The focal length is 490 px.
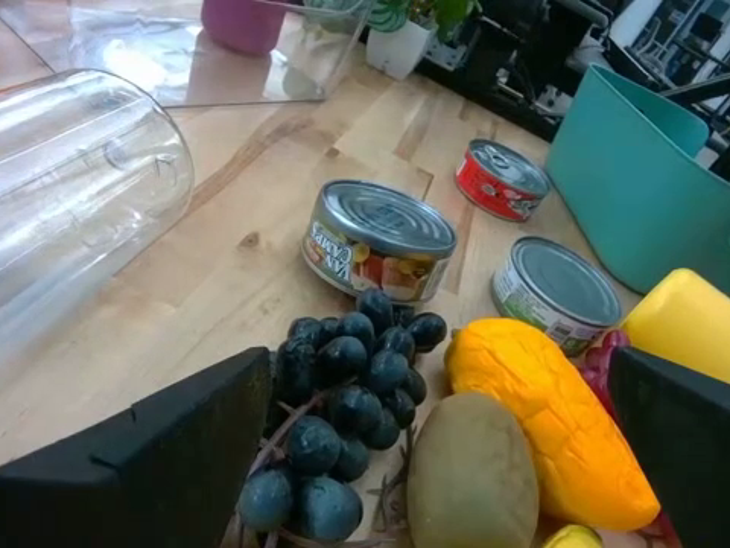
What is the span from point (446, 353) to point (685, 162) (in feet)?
0.89

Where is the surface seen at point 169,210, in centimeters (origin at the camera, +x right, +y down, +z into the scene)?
(-10.4, -3.4, 27.0)

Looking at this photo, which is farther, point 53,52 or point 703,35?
point 703,35

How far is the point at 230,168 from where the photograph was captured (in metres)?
0.33

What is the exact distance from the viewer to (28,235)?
0.19m

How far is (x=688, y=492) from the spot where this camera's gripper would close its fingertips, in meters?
0.05

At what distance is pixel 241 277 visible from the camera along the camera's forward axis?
259 mm

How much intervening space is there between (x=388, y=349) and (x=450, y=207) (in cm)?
22.7

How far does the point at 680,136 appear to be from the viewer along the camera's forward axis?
58.2 centimetres

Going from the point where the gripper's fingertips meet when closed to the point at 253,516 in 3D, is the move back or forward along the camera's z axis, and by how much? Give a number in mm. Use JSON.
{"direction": "forward", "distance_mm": 39}

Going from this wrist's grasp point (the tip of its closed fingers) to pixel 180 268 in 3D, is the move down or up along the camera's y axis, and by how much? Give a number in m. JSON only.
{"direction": "up", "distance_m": 0.023}

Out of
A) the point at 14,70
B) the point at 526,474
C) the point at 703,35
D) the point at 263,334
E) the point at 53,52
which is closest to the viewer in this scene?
the point at 526,474

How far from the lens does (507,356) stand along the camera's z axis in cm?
22.3

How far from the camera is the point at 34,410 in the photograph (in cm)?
17.5

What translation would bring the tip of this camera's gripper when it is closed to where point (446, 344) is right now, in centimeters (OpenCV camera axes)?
(2.8, 2.0, 16.8)

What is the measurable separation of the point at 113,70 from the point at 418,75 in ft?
1.32

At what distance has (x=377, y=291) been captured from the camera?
0.24 m

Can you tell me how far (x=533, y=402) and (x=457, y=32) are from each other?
573 mm

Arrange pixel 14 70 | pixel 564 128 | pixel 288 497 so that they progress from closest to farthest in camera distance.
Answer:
pixel 288 497, pixel 14 70, pixel 564 128

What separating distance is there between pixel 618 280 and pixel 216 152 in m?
0.36

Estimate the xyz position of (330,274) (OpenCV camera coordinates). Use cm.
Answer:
(-1.7, 0.0, 25.9)

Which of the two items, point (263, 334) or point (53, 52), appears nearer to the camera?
point (263, 334)

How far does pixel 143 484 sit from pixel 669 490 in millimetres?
86

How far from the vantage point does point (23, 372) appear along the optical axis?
0.604ft

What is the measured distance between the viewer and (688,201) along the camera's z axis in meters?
0.37

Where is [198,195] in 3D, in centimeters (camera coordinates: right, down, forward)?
(-9.7, -4.6, 29.7)

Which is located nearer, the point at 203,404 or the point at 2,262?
the point at 203,404
